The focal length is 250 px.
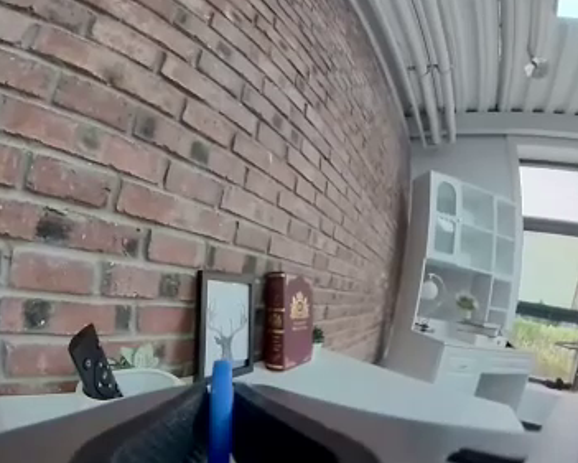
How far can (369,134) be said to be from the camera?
1.337 metres

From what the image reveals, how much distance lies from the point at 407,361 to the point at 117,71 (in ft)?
7.060

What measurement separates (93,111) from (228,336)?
0.441 metres

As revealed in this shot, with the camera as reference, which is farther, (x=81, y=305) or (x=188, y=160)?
(x=188, y=160)

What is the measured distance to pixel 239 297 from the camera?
48.6cm

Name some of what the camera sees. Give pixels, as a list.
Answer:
- blue handle (216, 442)

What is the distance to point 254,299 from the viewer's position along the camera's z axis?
1.747 ft

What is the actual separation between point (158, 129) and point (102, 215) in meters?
0.163

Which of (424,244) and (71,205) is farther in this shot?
(424,244)

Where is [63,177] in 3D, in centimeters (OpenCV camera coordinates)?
(-27.1, -7.8, 22.6)

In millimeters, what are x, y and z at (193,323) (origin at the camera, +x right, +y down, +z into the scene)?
(-169, 169, 408)

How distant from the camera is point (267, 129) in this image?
0.579 m

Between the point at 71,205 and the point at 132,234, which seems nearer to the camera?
the point at 71,205

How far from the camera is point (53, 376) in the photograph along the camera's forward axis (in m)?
0.198

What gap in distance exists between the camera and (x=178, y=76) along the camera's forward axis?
1.208ft

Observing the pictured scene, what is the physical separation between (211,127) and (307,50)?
558 mm

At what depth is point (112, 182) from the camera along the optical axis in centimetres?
28.4

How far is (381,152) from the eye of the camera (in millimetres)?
1554
